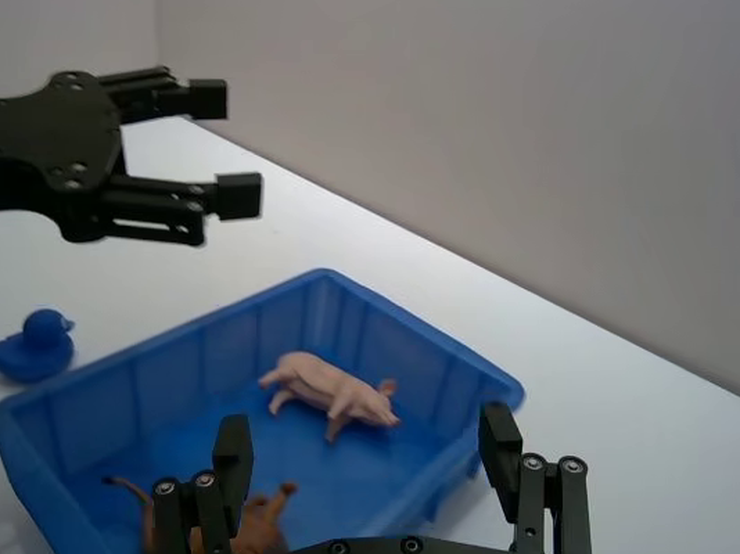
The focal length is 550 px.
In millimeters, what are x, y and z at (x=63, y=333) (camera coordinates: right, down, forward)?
(-211, 39, 365)

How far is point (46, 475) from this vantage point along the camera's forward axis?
0.757 feet

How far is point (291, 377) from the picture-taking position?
1.228 feet

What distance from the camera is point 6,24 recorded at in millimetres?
689

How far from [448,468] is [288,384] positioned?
14.1 cm

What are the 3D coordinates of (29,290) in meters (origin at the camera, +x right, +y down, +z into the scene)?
(-0.287, 0.011, 0.447)

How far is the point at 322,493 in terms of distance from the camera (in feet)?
1.078

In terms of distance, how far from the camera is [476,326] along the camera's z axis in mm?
511

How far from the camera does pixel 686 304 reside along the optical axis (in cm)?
49.4

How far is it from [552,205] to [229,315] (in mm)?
348

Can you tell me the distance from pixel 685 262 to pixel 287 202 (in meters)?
0.426

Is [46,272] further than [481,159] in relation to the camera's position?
No

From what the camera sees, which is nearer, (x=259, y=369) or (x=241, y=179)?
(x=241, y=179)

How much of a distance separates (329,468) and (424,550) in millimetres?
246

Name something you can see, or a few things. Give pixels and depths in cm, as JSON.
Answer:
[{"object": "blue duck", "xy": [31, 342], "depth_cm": 35.4}]

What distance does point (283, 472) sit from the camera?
1.102 feet

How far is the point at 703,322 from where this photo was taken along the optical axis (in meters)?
0.490

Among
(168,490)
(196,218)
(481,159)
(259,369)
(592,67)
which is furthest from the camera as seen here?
(481,159)
